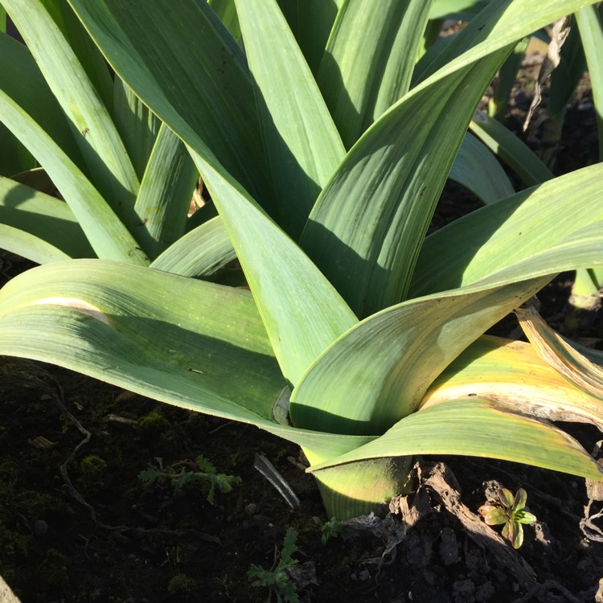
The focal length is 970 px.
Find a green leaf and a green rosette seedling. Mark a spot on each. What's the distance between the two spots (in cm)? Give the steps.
Green leaf: pixel (395, 358), depth ~ 47.4 cm
Green rosette seedling: pixel (509, 514), depth ~ 57.3 cm
Difference in the image plane ~ 12.4 cm
Depth difference = 57.3 - 47.4 = 9.9 cm
Total distance = sqrt(difference in the image plane**2 + depth difference**2) = sqrt(12.4**2 + 9.9**2) = 15.9 cm
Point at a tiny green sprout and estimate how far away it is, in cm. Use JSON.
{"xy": [190, 476], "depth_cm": 60.3}
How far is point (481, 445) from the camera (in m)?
0.450
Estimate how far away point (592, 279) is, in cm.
74.3
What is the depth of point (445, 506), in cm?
58.3
